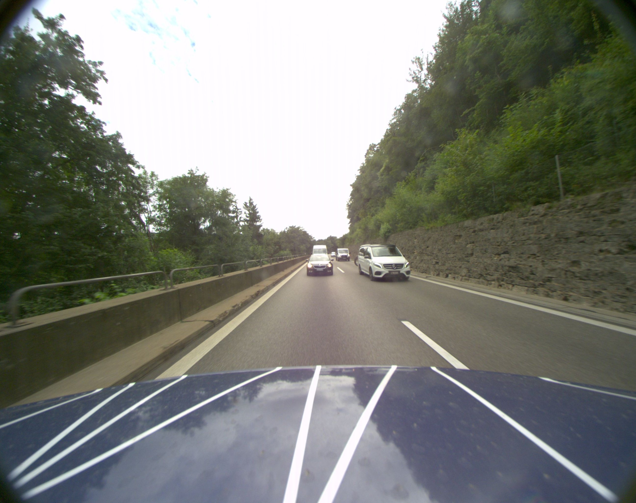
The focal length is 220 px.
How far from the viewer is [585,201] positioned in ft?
19.2

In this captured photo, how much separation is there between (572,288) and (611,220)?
1.77 meters

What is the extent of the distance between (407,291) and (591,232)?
16.8 feet

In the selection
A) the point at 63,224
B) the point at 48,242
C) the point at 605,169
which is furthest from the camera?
the point at 48,242

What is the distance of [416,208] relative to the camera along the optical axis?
16.9m

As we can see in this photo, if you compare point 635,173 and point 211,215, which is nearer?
point 635,173

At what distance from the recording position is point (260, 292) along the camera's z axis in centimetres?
879

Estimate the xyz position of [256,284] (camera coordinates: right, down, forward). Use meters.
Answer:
(-2.93, 1.41, 10.38)

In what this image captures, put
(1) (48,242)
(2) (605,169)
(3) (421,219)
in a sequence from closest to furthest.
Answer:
(2) (605,169) < (1) (48,242) < (3) (421,219)

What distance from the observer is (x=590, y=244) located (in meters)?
5.48

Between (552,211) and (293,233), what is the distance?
207ft

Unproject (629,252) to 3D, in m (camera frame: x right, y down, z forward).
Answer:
(6.63, -0.03, 4.76)

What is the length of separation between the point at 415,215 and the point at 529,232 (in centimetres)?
1048

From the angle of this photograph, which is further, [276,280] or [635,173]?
[276,280]

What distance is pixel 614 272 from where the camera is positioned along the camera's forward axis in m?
4.93

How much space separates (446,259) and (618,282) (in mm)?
6769

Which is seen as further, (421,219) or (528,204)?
(421,219)

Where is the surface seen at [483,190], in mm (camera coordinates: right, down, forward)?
(7035, -2702, 9599)

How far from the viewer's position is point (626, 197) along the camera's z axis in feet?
16.6

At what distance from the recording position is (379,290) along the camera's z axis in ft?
30.2

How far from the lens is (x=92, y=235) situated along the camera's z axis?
27.7 feet

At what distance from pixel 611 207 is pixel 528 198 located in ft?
9.83

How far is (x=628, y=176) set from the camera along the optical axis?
6.15 m
